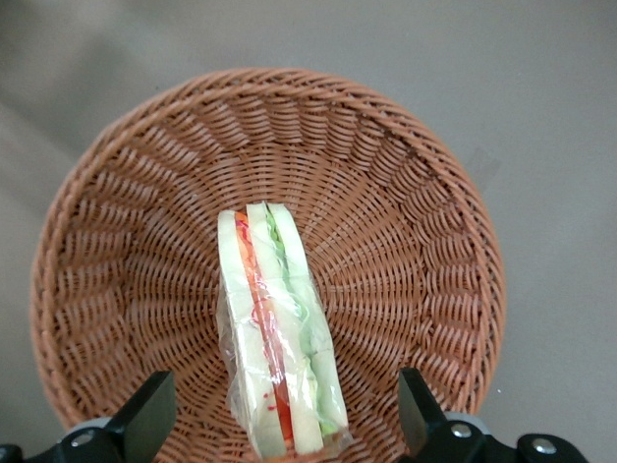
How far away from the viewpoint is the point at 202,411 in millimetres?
280

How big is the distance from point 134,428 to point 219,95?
0.602ft

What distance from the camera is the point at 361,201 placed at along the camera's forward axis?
0.911 feet

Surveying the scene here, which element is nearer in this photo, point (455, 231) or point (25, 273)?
point (455, 231)

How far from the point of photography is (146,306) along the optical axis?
0.907 feet

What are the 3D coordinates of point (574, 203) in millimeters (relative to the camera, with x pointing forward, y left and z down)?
(299, -212, -22)

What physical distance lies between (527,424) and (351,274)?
192mm

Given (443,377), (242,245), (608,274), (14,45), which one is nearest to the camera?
(242,245)

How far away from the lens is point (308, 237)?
279mm

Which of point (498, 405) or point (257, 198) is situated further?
point (498, 405)

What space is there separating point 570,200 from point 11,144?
0.43 metres

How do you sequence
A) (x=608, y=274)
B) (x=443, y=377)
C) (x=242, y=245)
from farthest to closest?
(x=608, y=274), (x=443, y=377), (x=242, y=245)

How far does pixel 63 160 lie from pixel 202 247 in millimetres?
122

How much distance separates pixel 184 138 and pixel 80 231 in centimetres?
8.8

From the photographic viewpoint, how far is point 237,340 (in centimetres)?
19.8

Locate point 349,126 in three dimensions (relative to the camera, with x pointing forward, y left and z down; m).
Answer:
(0.247, -0.026, -0.068)

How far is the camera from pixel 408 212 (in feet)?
0.91

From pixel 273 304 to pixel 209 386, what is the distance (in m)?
0.12

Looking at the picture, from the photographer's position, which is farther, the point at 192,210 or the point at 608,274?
the point at 608,274

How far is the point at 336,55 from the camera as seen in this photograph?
288 millimetres

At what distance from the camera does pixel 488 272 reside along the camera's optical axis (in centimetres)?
23.7

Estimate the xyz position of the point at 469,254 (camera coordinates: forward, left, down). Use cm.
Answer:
(24.5, -10.4, 1.5)

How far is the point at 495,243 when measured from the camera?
0.777ft
